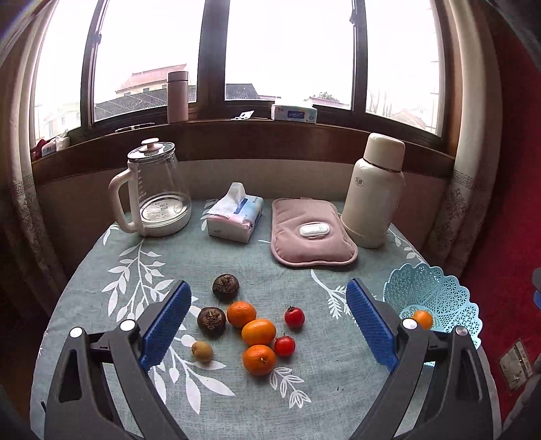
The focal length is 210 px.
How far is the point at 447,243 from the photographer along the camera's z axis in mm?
704

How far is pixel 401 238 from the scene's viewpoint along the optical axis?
0.472 metres

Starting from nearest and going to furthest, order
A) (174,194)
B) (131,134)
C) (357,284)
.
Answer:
(357,284) → (174,194) → (131,134)

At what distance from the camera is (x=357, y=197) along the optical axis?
416 millimetres

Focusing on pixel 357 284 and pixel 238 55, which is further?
pixel 238 55

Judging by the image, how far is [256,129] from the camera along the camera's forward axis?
1.786 feet

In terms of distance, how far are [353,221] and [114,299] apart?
499mm

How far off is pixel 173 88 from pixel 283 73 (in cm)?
37.9

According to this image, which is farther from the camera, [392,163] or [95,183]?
[95,183]

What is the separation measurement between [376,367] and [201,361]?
23.6cm

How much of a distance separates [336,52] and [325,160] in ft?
1.466

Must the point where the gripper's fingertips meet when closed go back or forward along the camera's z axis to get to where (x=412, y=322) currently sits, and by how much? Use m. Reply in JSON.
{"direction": "back", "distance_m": 0.066}

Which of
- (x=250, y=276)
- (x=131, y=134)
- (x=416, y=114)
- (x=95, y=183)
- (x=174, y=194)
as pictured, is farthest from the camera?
(x=416, y=114)

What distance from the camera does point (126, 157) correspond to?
52.3 centimetres

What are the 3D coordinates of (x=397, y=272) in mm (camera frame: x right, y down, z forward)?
(219, 83, 299)

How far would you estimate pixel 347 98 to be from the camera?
0.647 meters

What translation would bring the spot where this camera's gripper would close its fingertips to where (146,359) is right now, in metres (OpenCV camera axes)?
(-0.045, 0.016, -0.075)

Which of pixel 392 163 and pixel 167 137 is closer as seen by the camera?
pixel 392 163

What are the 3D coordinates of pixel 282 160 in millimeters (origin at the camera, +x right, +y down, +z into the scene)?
(42, -186, 601)

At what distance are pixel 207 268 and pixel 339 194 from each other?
0.508 metres

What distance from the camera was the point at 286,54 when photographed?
0.552m

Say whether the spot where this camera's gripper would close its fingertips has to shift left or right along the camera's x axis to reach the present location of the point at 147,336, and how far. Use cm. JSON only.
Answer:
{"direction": "left", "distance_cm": 4.7}

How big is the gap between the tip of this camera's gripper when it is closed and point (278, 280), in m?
0.223

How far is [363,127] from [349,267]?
0.570 m

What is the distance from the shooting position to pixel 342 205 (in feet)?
2.026

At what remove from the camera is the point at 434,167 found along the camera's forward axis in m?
0.657

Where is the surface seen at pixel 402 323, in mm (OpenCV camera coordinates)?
(55, 41, 66)
